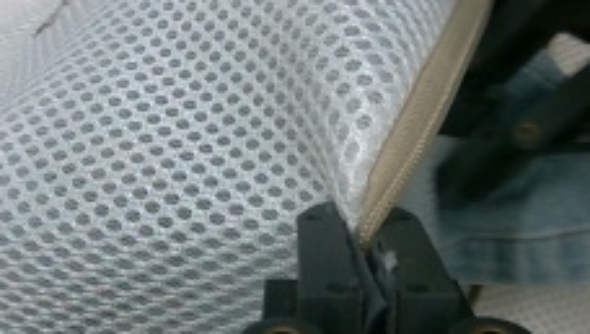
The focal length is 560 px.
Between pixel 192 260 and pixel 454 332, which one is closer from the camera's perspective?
pixel 454 332

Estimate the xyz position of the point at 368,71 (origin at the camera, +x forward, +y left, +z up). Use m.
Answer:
(0.114, -0.015, 0.019)

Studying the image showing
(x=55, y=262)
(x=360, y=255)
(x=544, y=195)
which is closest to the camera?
(x=360, y=255)

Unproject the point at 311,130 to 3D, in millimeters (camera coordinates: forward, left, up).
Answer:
(122, -4, 8)

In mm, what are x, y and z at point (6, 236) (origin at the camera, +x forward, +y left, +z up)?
(153, 78, -19)

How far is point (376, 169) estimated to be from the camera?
4.16 inches

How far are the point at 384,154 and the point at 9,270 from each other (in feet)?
0.355

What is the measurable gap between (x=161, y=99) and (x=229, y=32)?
1.03 inches

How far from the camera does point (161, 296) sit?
0.137 meters

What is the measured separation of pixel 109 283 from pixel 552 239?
152 mm

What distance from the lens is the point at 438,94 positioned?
4.84 inches

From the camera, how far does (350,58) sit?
11.7cm

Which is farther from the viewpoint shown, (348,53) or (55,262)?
(55,262)

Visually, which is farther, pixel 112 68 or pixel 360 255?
pixel 112 68

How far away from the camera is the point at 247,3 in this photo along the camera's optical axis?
0.488 ft

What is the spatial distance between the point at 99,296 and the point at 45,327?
0.022 m

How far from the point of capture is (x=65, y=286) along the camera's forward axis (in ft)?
0.477

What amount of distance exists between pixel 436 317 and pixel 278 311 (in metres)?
0.025

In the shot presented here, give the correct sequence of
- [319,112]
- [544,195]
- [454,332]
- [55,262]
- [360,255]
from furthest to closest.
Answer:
[544,195] > [55,262] > [319,112] > [360,255] > [454,332]

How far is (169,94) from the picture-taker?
0.508 feet

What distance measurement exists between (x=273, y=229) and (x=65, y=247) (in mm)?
58

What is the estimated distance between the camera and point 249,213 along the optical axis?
5.02 inches

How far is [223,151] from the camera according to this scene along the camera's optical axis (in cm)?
13.8
